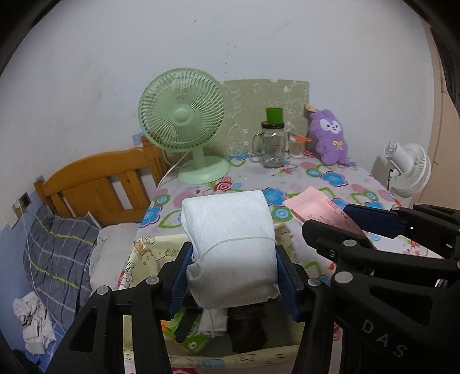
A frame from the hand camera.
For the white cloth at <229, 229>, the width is 0.050 m.
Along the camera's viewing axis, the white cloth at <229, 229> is 0.110 m out.
